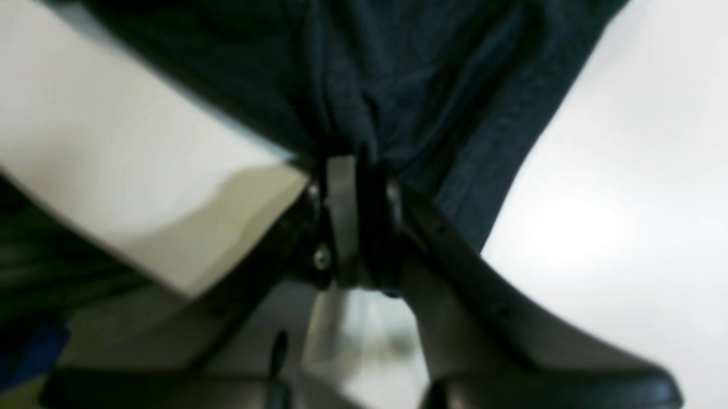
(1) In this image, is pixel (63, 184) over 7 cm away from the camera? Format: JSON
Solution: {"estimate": true}
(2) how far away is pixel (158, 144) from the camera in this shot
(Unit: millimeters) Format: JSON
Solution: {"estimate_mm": 124}
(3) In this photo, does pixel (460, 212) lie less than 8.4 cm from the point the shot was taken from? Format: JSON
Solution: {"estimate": false}
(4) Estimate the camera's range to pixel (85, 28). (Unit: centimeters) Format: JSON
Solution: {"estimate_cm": 12.3}
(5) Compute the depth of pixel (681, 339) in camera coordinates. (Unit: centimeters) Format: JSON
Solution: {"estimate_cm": 12.4}
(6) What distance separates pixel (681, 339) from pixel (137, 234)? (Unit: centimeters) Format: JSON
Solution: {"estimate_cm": 22.2}
